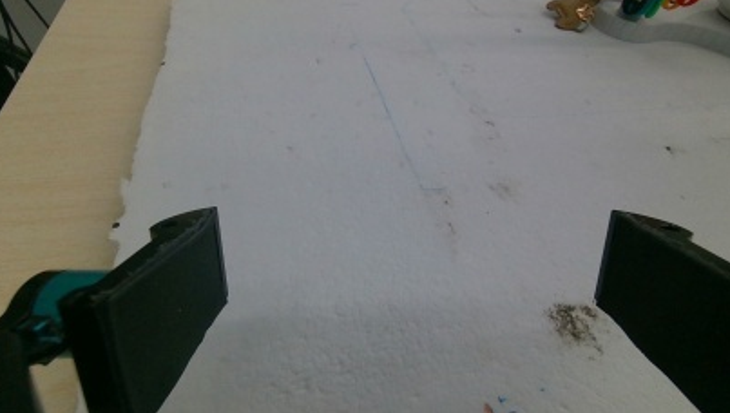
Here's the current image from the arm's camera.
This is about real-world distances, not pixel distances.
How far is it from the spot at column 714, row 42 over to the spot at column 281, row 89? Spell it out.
three hundred eighty-one millimetres
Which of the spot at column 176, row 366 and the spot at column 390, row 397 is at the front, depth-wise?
the spot at column 176, row 366
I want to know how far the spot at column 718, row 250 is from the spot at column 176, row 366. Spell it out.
two hundred forty-three millimetres
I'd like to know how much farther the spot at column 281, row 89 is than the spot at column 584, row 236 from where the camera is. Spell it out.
fifty-five millimetres
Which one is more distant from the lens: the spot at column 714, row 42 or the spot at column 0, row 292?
the spot at column 714, row 42
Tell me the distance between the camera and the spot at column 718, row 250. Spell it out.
one hundred ninety-two millimetres
